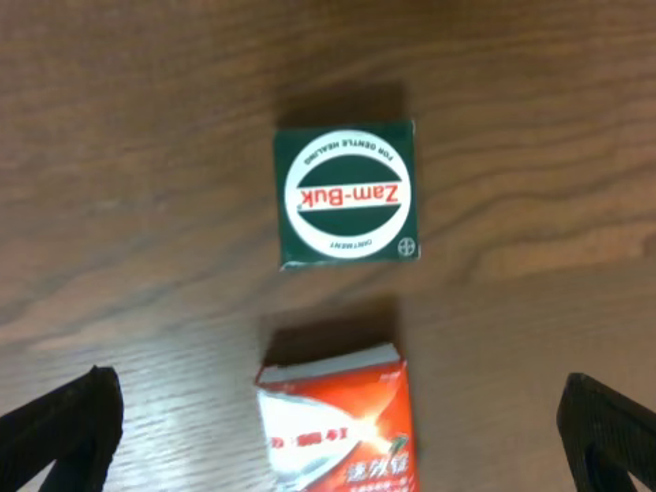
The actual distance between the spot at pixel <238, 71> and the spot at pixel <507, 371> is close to 21 cm.
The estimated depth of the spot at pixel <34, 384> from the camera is 22 cm.
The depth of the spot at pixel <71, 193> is 21 cm.
